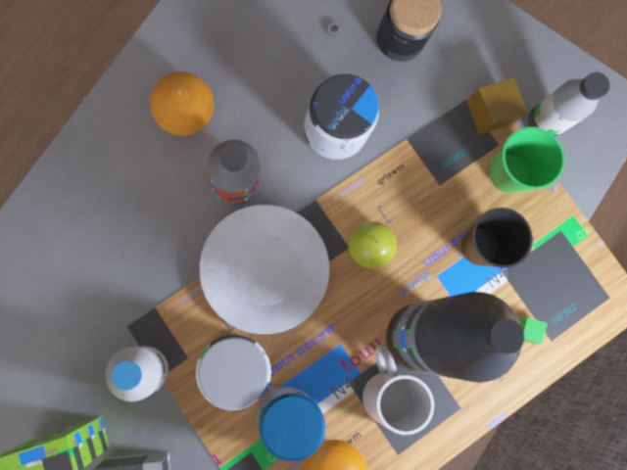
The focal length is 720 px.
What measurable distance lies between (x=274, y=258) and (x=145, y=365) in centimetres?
22.7

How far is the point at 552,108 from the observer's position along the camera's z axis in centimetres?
90.6

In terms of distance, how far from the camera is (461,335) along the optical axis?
0.67 m

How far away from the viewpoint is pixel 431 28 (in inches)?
35.65

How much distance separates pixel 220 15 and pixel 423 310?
0.49 m

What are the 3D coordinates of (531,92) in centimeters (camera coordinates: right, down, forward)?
(29.8, -19.5, 100.3)

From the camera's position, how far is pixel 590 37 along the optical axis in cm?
201.1

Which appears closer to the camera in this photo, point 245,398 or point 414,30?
point 245,398

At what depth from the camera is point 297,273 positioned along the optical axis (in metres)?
0.93

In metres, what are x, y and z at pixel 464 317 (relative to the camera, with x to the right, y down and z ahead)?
(0.140, 0.077, 0.678)

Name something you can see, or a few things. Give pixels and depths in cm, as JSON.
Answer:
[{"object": "cup", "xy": [498, 239], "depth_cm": 95.8}, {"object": "block", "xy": [533, 330], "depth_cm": 92.1}, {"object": "bottle", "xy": [136, 372], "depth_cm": 75.6}, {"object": "plate", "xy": [264, 269], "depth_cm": 92.5}]

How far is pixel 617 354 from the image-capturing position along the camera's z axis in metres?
1.51

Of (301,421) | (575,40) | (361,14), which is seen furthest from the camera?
(575,40)

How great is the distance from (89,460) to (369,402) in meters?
0.33

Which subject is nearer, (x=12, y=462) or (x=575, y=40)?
(x=12, y=462)

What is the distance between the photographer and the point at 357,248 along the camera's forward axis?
0.90m

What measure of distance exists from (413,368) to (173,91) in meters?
0.44

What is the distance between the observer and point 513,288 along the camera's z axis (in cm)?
95.8
